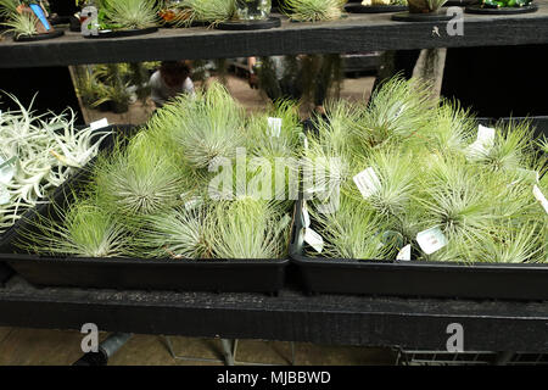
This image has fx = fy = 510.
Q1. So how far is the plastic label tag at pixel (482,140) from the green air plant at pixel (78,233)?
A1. Approximately 60.8 cm.

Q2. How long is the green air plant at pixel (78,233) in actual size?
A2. Approximately 14.5 cm.

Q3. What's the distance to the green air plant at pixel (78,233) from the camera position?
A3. Approximately 69.2 cm.

